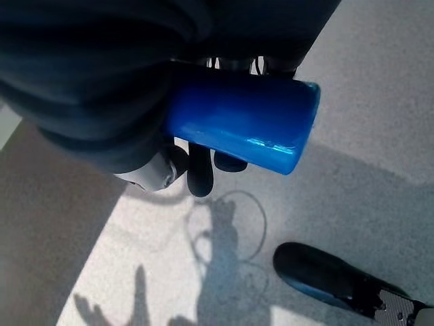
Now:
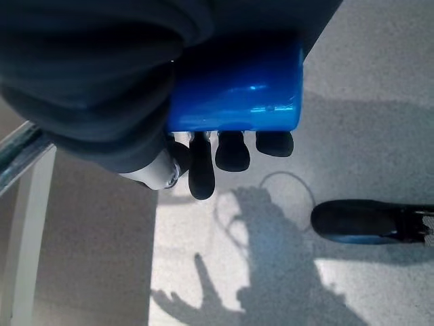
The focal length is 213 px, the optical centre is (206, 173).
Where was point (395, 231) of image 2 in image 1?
[351, 297]
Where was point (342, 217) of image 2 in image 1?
[305, 263]
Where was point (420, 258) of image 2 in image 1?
out of view
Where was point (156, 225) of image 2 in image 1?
[119, 202]
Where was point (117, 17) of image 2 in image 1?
on the gripper
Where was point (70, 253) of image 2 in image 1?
[18, 195]
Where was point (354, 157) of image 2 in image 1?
[337, 210]
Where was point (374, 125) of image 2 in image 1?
[366, 188]
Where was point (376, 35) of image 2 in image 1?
[396, 107]
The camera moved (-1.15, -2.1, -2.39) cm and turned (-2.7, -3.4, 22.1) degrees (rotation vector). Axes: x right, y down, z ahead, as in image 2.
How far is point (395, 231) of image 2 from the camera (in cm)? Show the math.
Same point in image 1: (351, 297)
Lens distortion: small
With the camera's turn undone = (351, 297) rotated by (2.7, 3.4, -22.1) degrees = (403, 223)
Disparity in x = 403 - 395 = 8 px, too small to triangulate
Depth ~ 37.7 cm
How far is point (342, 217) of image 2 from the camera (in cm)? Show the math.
Same point in image 1: (305, 263)
Lens distortion: small
With the camera's turn undone = (305, 263) rotated by (2.7, 3.4, -22.1) degrees = (345, 208)
Disparity in y = 208 - 217 = -9 px, too small to triangulate
Depth ~ 41.0 cm
